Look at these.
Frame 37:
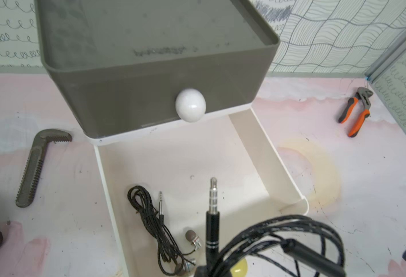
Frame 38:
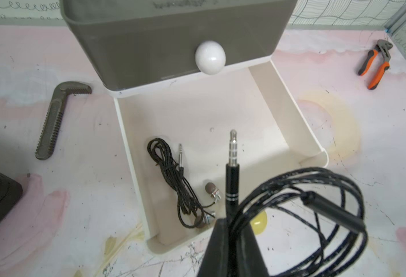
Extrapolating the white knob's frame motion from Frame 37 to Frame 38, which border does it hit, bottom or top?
Top
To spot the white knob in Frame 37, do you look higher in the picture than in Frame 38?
No
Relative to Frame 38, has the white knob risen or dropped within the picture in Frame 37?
Dropped
